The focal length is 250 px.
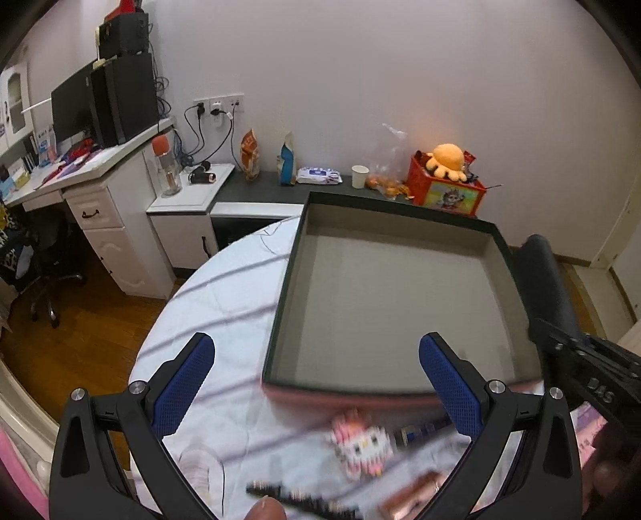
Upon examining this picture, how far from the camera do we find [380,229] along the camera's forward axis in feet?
1.053

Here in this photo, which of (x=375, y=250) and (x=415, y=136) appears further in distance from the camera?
(x=415, y=136)

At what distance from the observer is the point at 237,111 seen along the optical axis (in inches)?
35.75

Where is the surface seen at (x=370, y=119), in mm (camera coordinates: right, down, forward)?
(239, -625, 917)

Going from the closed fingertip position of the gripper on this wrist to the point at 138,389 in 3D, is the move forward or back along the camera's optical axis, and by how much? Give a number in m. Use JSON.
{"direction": "back", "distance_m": 0.071}

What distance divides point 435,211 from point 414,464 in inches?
11.69

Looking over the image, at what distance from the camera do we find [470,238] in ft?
1.023

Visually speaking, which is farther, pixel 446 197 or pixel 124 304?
pixel 124 304

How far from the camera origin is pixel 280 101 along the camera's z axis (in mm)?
882

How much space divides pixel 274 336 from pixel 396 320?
13.6 centimetres

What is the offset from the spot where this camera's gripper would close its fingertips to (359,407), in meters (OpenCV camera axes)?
(0.036, 0.078, 0.038)

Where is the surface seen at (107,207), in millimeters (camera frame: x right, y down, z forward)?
(-745, -200, 636)

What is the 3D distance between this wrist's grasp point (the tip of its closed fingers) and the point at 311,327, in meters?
0.111

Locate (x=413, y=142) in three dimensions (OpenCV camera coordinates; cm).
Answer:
(45.1, -55.8, 97.2)

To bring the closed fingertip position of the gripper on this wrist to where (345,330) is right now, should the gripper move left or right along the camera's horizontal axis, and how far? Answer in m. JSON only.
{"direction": "right", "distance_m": 0.031}

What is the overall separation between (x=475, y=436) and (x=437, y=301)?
0.767ft

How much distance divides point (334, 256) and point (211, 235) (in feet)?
2.563

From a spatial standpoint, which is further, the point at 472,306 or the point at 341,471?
the point at 472,306

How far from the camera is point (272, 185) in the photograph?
1.020m

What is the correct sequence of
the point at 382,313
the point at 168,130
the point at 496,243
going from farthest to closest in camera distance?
the point at 168,130, the point at 496,243, the point at 382,313

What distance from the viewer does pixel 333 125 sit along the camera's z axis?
953mm

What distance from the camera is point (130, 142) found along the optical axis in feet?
2.168

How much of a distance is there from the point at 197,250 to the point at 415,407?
3.446 ft

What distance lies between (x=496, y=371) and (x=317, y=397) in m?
0.203

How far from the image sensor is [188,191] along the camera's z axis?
0.912 m

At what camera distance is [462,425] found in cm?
6.0

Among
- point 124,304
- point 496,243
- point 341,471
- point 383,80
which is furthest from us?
point 124,304
